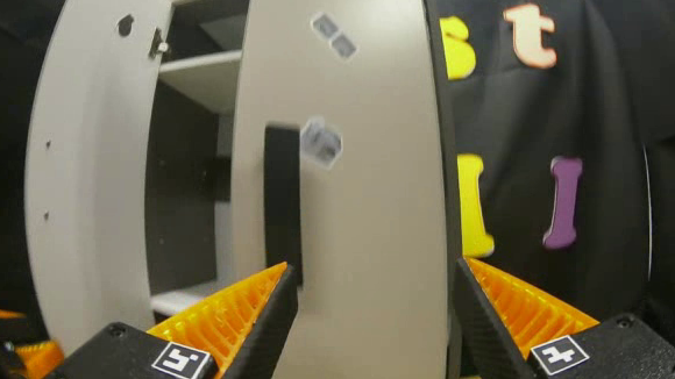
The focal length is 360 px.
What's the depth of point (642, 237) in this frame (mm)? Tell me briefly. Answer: Somewhere near 743mm.
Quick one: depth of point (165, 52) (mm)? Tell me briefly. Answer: Somewhere near 599mm.
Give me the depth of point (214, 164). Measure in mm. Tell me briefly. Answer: Approximately 841mm.
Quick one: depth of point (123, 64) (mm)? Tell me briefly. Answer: About 485mm.
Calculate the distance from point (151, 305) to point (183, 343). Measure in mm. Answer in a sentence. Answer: I'd say 586mm.
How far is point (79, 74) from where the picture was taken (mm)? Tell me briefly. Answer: Looks like 387mm.
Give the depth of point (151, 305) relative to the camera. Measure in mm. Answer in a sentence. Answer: I'd say 550mm.
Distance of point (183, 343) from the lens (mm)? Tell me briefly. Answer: About 90mm.
